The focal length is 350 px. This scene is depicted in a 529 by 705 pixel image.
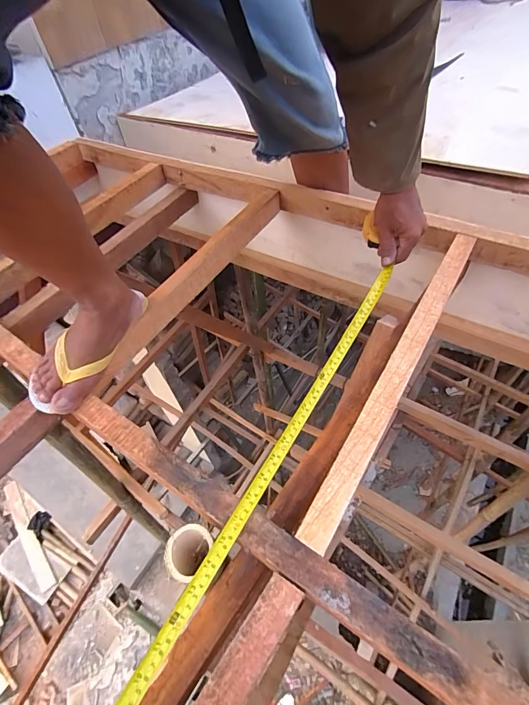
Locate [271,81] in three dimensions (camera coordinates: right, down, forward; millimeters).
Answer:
(11, -424, 547)

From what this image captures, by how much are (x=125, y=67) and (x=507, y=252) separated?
53.96 inches

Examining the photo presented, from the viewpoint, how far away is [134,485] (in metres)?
1.37

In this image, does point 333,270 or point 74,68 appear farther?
point 74,68

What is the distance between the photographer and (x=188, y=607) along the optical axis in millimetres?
333

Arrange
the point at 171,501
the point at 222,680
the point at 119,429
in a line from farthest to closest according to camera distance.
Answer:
the point at 171,501
the point at 119,429
the point at 222,680

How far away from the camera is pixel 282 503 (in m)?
0.47

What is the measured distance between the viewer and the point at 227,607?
40.5cm

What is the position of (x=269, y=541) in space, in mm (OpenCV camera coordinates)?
(5, 208, 384)

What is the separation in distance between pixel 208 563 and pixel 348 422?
26.9 cm

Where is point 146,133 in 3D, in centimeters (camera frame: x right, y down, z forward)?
(-41.0, -76.0, 121.3)

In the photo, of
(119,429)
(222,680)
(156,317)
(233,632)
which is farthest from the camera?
(156,317)

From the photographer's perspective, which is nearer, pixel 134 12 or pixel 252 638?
pixel 252 638

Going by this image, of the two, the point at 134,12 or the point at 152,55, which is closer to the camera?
the point at 134,12

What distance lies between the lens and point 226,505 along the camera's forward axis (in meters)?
0.41

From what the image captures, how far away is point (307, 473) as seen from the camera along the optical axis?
0.48 m

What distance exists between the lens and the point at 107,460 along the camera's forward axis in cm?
139.2

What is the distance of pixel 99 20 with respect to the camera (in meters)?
1.09

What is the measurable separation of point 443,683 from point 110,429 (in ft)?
1.48

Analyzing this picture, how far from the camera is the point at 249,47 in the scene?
0.48m

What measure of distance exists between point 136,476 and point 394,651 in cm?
142.5

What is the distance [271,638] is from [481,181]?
2.923ft

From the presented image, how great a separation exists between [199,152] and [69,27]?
0.51 metres
